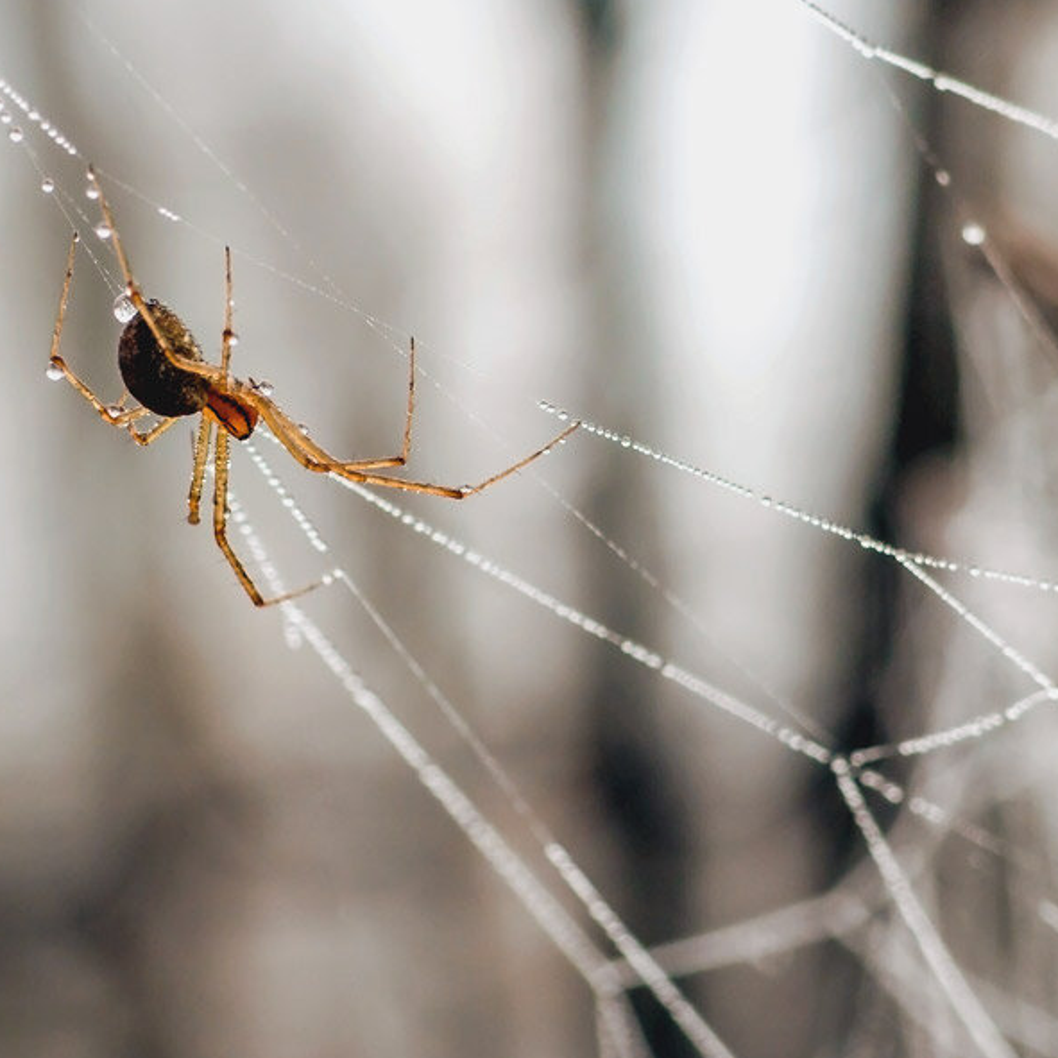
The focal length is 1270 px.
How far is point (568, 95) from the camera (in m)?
0.05
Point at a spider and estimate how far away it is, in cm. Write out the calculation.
Location: (221, 398)
Opposite edges: (58, 303), (466, 496)
Size in the image = √((466 - 58)² + (496 - 303)²) = 451 px
Actual size ≈ 1.3 cm
Distance = focal length · actual size / size in the image = 1270 · 1.3 / 451 = 3.7 cm
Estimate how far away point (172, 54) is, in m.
0.05
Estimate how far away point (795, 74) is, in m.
0.05
